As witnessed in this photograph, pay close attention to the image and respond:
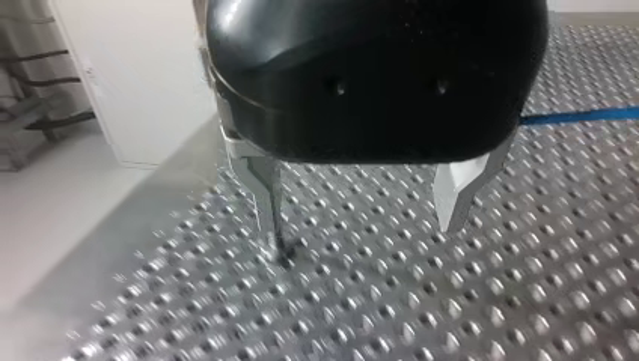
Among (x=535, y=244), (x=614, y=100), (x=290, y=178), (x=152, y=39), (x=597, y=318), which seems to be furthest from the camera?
(x=152, y=39)

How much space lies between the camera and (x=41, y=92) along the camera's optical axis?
186.7 centimetres

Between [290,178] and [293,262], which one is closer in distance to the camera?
[293,262]

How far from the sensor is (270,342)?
0.734 ft

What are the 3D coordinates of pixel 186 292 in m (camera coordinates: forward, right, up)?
(0.255, -0.076, -0.057)

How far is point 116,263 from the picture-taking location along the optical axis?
277 millimetres

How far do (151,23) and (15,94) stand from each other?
0.876m

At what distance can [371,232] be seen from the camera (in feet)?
0.930

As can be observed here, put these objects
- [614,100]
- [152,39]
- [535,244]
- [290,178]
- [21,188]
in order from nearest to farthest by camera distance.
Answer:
[535,244], [290,178], [614,100], [152,39], [21,188]

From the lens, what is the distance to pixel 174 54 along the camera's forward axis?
4.599ft

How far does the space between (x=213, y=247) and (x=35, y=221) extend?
1514 millimetres

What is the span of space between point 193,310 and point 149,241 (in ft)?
0.234

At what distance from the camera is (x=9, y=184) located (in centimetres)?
171.4

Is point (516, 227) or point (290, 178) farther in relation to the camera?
point (290, 178)

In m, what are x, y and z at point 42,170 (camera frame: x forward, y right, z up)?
(1.776, -1.082, 0.078)

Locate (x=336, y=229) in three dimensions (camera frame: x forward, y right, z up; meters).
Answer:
(0.287, 0.008, -0.024)

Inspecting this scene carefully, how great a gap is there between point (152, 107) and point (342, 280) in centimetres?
145.9

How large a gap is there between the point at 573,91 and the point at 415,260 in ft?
0.894

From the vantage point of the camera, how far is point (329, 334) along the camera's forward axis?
22.4cm

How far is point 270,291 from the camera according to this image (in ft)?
0.821

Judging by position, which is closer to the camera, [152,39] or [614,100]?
[614,100]

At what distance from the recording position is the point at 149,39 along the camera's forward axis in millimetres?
1395
